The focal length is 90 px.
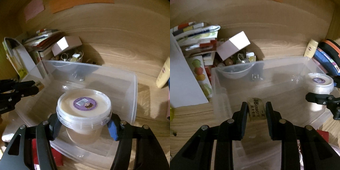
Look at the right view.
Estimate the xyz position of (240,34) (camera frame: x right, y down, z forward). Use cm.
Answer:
(-3.1, -10.2, 15.8)

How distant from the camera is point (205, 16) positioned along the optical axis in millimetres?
139

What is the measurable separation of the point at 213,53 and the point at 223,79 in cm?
5.8

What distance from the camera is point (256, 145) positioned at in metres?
0.136

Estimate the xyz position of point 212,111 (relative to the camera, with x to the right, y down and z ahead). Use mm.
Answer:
(-95, 60, 173)

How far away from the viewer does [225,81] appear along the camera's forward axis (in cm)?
18.8

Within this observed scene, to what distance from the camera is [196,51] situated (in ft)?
0.351

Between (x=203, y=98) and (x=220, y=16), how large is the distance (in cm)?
20.1

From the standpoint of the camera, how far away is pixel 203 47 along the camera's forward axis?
0.111 metres

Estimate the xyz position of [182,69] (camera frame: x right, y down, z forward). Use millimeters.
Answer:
(-116, -23, 103)

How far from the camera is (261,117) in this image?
10.4 cm

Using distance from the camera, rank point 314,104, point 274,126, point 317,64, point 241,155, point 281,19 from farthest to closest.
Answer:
point 317,64, point 281,19, point 314,104, point 241,155, point 274,126

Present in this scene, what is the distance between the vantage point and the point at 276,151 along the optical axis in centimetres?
13.0

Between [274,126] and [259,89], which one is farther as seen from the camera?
[259,89]

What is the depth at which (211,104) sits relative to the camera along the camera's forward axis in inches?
7.26

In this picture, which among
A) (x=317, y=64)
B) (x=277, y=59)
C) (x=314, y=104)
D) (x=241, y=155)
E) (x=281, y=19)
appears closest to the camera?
(x=241, y=155)

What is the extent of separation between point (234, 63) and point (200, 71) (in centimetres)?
7.6

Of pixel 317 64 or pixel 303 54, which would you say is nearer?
pixel 317 64

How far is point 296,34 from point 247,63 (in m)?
0.249

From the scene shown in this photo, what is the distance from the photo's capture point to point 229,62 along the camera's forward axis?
182 mm

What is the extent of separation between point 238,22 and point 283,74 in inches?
7.54

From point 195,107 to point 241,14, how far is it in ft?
0.855
